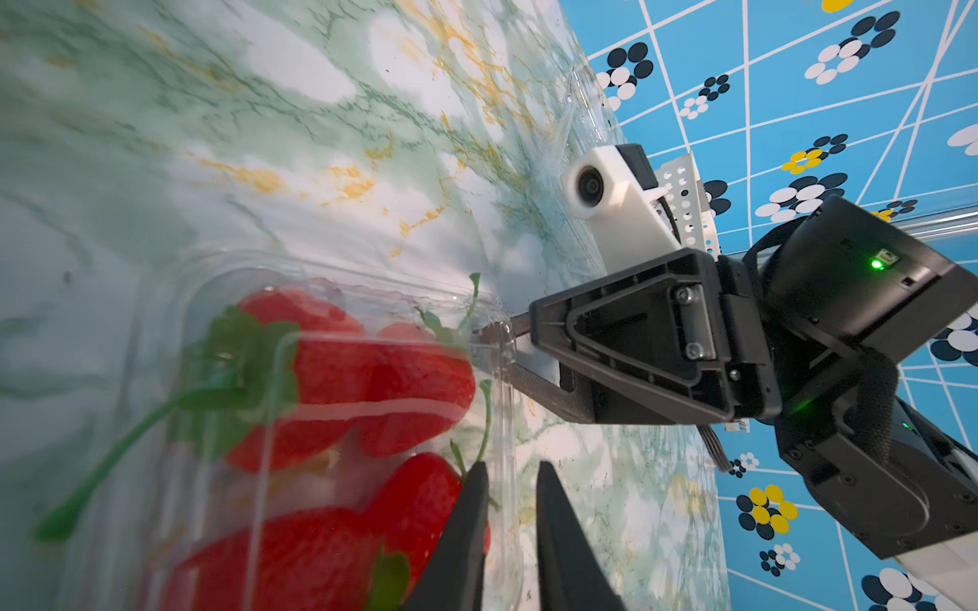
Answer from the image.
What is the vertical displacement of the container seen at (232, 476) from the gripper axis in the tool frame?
7 mm up
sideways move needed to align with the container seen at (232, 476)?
71 mm to the left
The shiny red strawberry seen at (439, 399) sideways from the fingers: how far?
25 mm to the left
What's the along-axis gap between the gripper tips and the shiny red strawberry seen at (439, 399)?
35 mm
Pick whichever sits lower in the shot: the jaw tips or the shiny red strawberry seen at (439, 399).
the jaw tips
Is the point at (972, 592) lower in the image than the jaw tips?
yes
